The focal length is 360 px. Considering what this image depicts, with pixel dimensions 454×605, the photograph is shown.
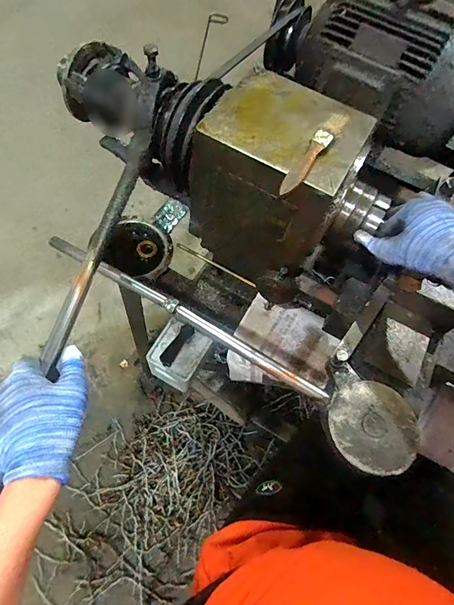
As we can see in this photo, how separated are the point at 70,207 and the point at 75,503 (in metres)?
1.169

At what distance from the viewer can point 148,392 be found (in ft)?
4.168

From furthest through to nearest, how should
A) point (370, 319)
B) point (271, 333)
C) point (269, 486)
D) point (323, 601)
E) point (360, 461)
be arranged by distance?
point (271, 333) > point (269, 486) > point (370, 319) > point (360, 461) > point (323, 601)

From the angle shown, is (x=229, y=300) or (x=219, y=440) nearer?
(x=229, y=300)

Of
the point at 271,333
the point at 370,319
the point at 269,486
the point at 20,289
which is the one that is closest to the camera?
the point at 370,319

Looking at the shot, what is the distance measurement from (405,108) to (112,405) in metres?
1.142

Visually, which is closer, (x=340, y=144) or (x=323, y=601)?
(x=323, y=601)

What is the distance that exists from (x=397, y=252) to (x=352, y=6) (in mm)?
473

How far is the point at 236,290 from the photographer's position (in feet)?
2.113

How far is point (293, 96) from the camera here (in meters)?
0.443

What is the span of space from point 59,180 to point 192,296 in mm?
1351

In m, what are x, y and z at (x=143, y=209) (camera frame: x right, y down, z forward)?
(-0.378, -0.419, 1.644)

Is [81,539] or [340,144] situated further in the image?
[81,539]

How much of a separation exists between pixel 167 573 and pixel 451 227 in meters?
1.145

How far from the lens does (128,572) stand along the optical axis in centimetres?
102.5

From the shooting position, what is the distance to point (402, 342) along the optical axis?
1.538ft

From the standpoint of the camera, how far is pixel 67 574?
100.4cm

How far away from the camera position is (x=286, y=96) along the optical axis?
0.443 metres

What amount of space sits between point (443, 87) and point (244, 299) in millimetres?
463

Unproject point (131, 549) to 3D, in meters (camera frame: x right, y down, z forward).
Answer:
(-0.276, 0.711, 1.048)

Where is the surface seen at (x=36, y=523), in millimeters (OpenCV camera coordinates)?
(-146, 170, 280)

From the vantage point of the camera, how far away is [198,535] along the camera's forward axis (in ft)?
3.516

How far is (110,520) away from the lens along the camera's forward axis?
1.075 metres
